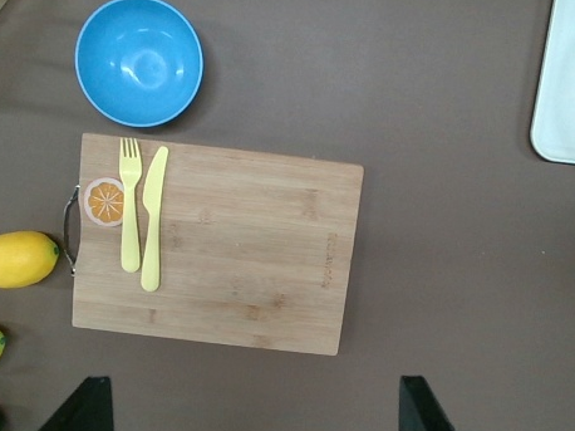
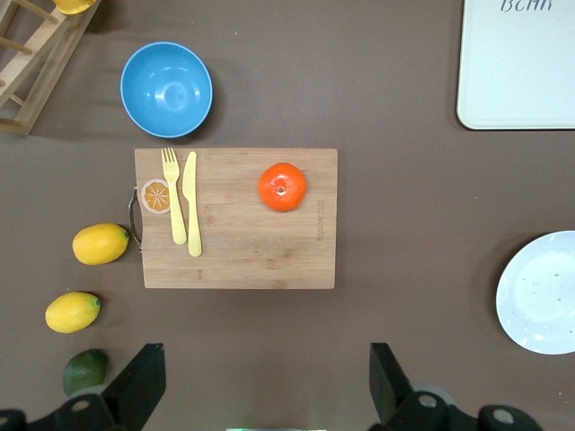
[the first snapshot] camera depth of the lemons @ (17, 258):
54.0 cm
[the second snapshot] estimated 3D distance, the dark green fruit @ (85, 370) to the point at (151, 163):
36.7 cm
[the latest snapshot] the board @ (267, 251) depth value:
58.9 cm
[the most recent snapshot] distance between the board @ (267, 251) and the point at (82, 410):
48.9 cm
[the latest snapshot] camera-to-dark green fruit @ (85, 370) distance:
58.3 cm
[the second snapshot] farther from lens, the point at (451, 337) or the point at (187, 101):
the point at (451, 337)
